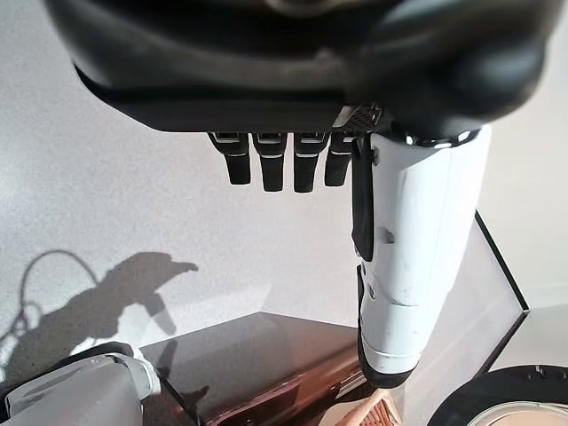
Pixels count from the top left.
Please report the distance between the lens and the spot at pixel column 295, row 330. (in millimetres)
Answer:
About 492mm from the camera.
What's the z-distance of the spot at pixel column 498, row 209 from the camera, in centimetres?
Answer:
It's roughly 155.9cm from the lens.
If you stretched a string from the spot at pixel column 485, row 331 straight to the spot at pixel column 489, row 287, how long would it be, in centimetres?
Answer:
My estimate is 26.0cm.
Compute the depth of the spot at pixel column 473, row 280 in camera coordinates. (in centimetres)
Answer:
Somewhere near 136.9cm.
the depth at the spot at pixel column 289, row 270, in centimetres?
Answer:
Its depth is about 81.3cm.
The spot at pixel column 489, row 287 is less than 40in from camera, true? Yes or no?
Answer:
No.
